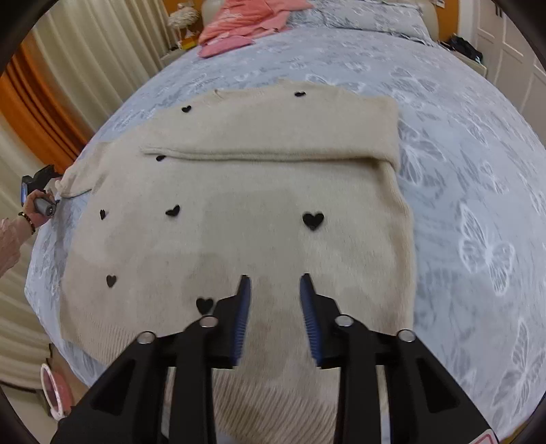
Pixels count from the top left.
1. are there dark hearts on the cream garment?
Yes, it has small dark hearts scattered over it.
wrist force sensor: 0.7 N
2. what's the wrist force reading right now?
The wrist force sensor reads 0.7 N.
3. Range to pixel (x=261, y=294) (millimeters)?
roughly 167 millimeters
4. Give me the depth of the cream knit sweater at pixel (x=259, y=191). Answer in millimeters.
roughly 218 millimeters
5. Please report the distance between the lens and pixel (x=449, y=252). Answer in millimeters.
roughly 159 millimeters
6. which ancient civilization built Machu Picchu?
The Inca
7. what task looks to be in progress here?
Someone seems to be folding a cream garment laid out on a bed.
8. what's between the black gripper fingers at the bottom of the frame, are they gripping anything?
Nothing, the fingers are open
